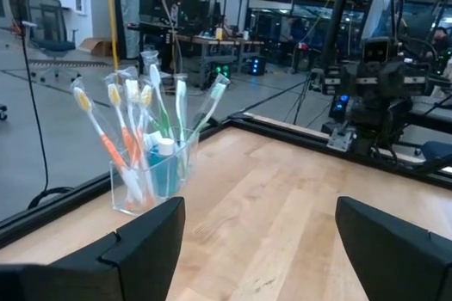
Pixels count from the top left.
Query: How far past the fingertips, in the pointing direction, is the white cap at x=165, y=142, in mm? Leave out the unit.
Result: 305
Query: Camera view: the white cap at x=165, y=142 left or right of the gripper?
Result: left
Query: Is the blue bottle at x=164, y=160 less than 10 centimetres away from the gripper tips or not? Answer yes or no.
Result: No
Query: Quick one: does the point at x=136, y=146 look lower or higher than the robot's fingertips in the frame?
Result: Higher
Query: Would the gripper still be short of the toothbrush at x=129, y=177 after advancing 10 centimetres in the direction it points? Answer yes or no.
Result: Yes
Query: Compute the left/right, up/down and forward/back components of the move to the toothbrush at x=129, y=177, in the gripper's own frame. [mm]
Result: 155 left, 101 down and 255 forward
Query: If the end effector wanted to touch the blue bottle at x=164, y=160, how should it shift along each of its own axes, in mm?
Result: 114 left, 88 down and 287 forward
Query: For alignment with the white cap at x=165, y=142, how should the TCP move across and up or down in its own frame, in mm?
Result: 114 left and 66 down
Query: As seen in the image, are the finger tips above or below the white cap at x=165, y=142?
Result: Below
